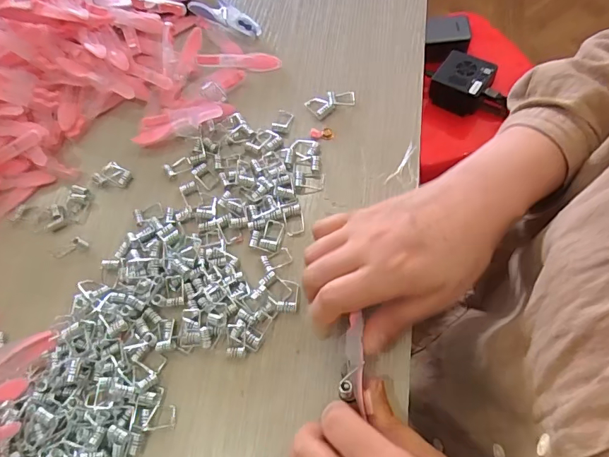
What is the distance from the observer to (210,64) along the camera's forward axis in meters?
0.414

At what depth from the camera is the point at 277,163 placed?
1.168ft

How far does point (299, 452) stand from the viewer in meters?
0.223

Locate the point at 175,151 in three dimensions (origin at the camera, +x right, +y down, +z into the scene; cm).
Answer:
(-11.0, -6.6, 37.6)

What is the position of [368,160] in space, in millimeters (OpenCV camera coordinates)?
(51, -54, 351)

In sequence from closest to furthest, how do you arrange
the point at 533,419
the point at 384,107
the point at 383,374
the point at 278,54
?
the point at 533,419 < the point at 383,374 < the point at 384,107 < the point at 278,54

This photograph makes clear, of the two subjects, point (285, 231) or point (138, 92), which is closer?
point (285, 231)

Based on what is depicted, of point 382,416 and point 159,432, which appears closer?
point 382,416

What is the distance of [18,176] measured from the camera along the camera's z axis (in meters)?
0.380

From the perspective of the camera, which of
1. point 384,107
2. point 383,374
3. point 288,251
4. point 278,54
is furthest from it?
point 278,54

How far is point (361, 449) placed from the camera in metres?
0.216

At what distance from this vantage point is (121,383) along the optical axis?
0.289 m

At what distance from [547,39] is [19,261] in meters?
1.545

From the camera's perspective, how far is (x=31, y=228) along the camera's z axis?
0.367m

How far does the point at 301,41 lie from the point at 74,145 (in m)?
0.227

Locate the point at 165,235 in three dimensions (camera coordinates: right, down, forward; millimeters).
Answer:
(-107, 6, 339)

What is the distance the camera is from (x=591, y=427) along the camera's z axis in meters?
0.184

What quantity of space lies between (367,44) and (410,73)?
0.171ft

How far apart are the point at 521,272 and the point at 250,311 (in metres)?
0.193

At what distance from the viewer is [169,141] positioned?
0.380 metres

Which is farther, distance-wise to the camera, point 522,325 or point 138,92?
point 138,92

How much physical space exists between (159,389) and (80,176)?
0.658ft

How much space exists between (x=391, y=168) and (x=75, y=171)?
10.54 inches
